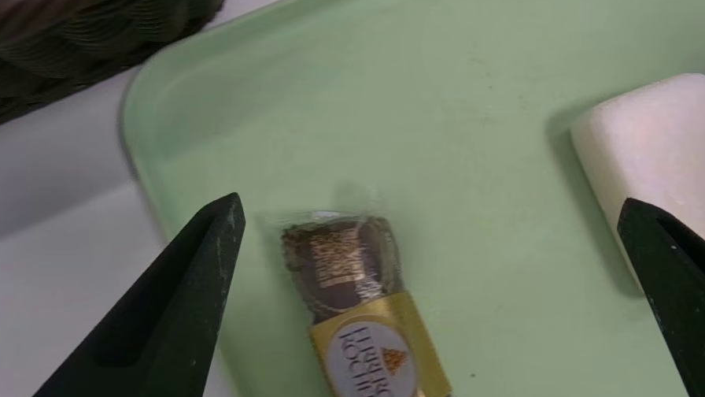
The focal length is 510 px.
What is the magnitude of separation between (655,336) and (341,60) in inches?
7.28

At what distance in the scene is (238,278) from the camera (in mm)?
216

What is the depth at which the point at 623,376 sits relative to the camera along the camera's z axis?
20.2cm

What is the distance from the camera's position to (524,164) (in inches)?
8.82

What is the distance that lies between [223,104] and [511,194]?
0.134 metres

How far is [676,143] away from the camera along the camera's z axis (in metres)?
0.196

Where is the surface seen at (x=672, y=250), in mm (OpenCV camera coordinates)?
(63, 10, 95)

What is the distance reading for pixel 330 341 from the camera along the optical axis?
0.599 feet

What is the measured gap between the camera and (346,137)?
0.751 ft

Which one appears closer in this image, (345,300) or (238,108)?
(345,300)

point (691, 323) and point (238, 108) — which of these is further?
point (238, 108)

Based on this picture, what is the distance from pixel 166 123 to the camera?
23.1 cm

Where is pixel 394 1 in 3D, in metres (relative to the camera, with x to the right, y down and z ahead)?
(0.020, -0.093, 0.243)

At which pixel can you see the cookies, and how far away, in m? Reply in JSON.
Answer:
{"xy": [382, 365], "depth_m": 0.173}

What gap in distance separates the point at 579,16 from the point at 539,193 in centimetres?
9.1

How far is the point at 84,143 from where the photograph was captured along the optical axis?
0.234m

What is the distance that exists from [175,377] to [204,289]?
0.020 metres

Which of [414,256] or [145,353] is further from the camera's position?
[414,256]
